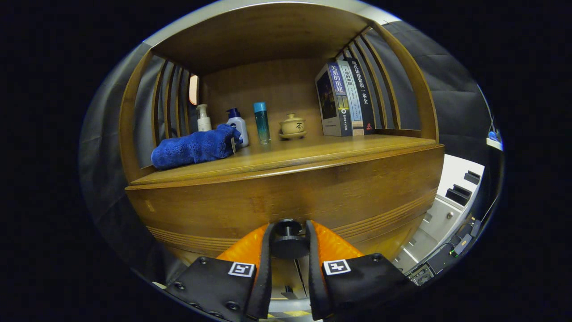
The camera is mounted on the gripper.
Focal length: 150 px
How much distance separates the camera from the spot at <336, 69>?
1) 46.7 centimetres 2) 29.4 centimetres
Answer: 2
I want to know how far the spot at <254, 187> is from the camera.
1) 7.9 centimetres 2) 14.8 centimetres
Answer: 2
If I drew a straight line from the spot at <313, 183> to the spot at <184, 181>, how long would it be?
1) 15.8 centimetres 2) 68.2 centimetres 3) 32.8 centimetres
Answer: 1
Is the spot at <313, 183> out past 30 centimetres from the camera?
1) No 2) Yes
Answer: 1
